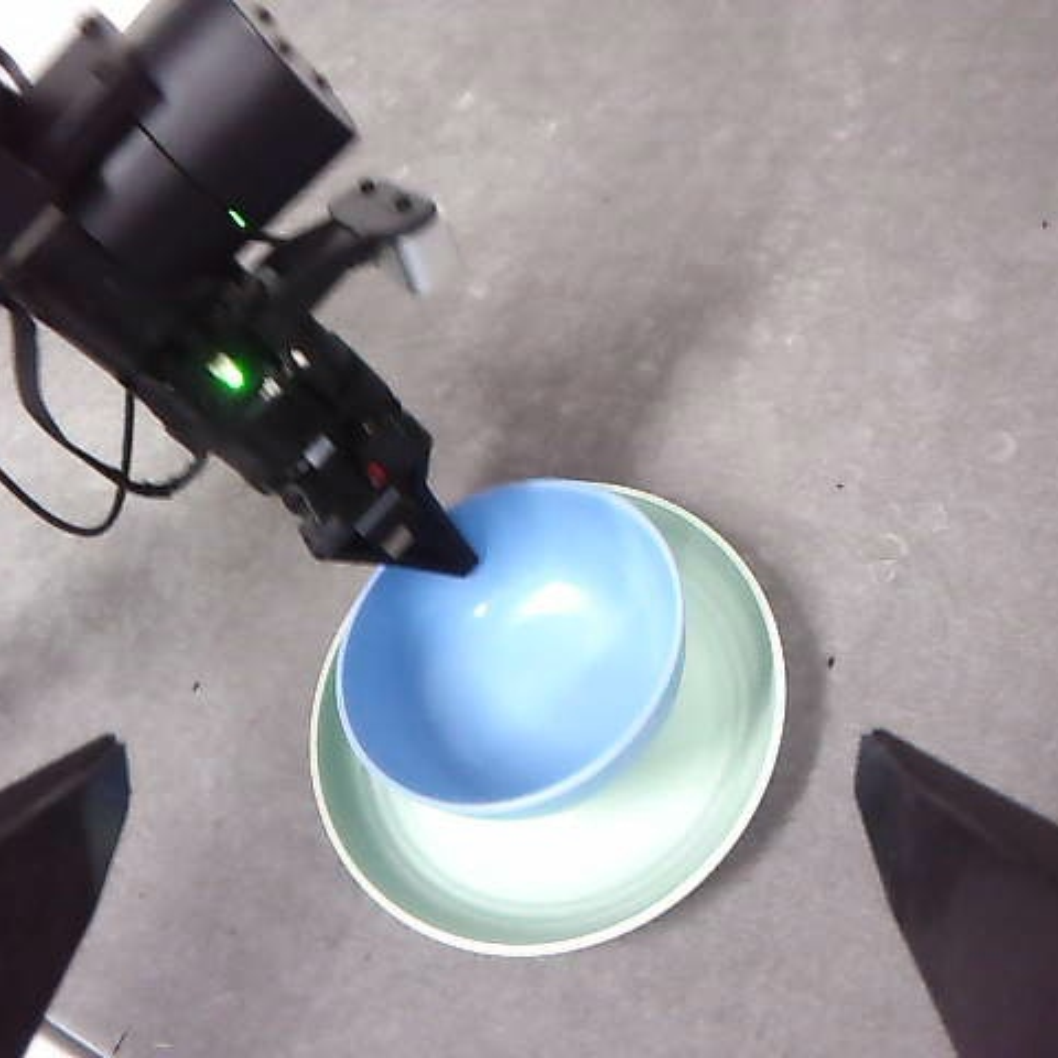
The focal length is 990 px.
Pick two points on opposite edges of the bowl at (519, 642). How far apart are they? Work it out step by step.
Physical span ~ 13.7 cm
Edges: (374, 773), (660, 535)
Span in pixels = sqrt((660 - 374)**2 + (773 - 535)**2) = 372 px
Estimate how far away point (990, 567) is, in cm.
39.2
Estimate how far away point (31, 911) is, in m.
0.102
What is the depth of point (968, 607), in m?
0.387
